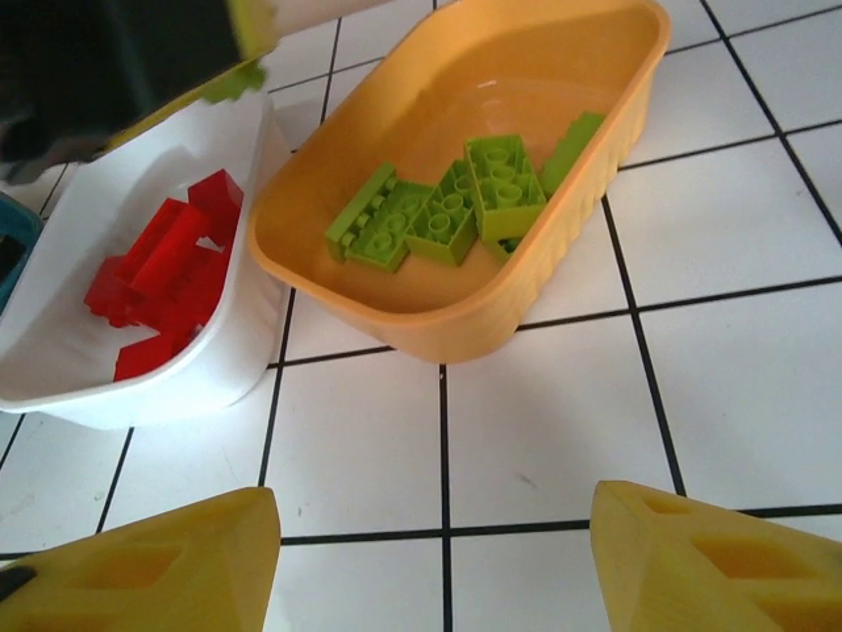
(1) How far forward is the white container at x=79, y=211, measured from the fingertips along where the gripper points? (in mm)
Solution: 295 mm
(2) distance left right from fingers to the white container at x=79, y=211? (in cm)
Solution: Left 24.7 cm
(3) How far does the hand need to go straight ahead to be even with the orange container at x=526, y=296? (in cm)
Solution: 16.4 cm
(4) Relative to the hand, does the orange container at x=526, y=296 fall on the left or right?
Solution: Right
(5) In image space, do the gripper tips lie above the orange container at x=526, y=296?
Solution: No
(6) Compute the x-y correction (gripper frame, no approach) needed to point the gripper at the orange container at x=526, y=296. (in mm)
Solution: Right 49 mm, then down 30 mm
